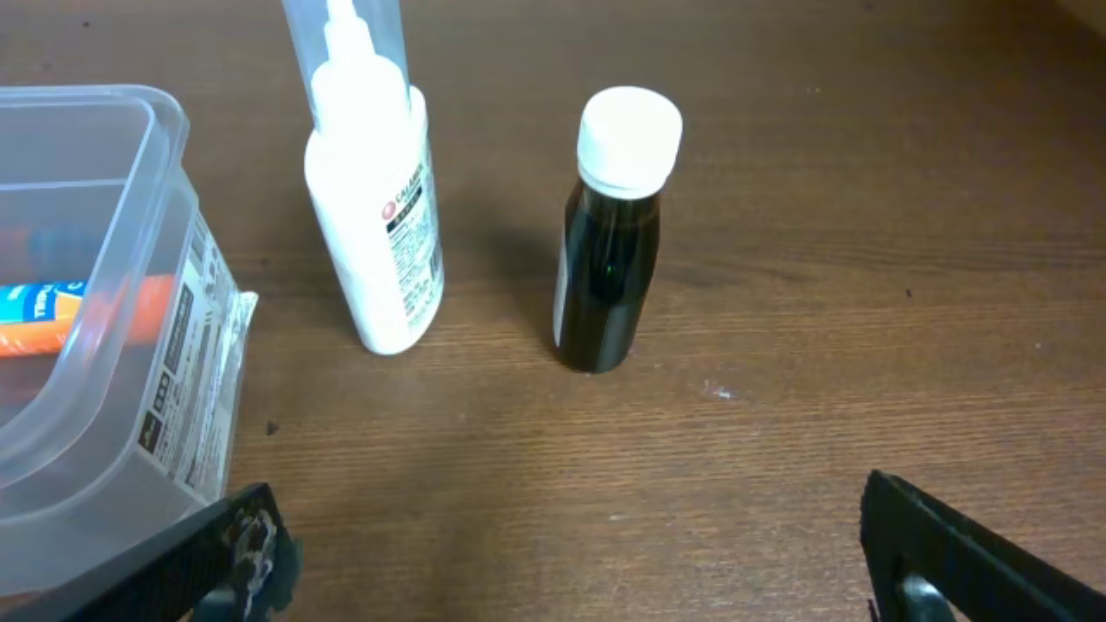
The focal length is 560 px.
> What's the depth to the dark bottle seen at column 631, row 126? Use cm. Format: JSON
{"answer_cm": 16}
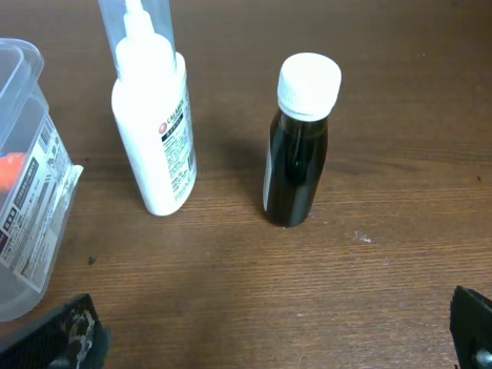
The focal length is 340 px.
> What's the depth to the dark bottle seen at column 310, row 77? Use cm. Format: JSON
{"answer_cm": 16}
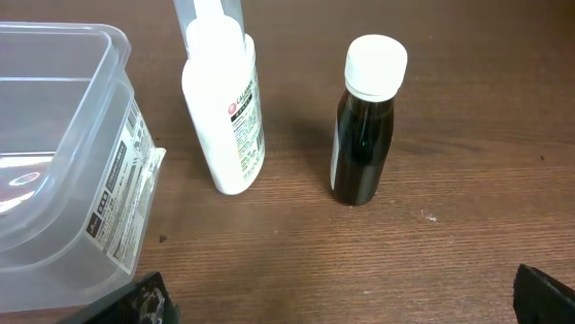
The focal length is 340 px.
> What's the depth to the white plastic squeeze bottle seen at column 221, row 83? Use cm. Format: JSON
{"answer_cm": 17}
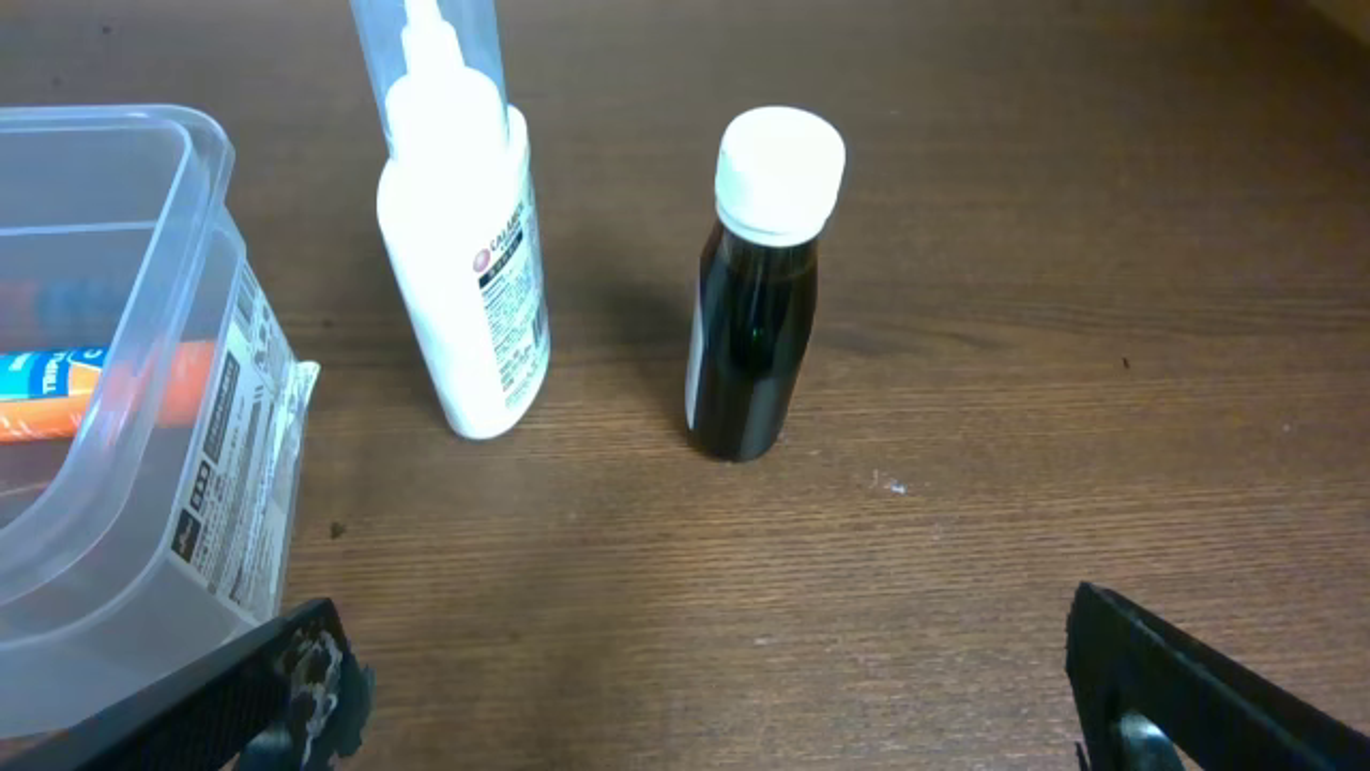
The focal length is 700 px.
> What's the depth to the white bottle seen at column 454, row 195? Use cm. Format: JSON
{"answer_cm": 17}
